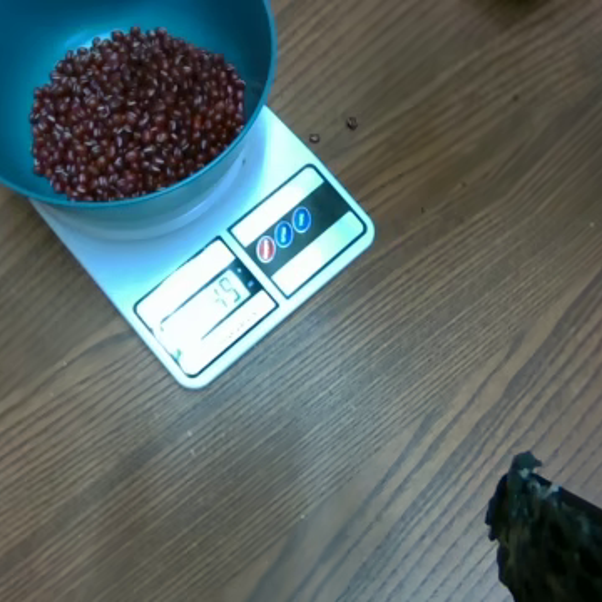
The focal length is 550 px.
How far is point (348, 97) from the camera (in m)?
0.374
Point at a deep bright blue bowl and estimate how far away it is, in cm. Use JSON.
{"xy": [4, 42], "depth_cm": 30.3}
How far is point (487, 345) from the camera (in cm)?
33.4
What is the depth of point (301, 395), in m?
0.329
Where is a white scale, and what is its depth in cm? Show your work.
Location: (209, 270)
Edge pixels: (112, 300), (302, 144)
Span in pixels = sqrt((302 - 112)^2 + (300 - 144)^2) = 246 px
Real span ≈ 15.2 cm
Distance from the camera = focal length * real span / span in pixels = 550 * 15.2 / 246 = 34.0 cm
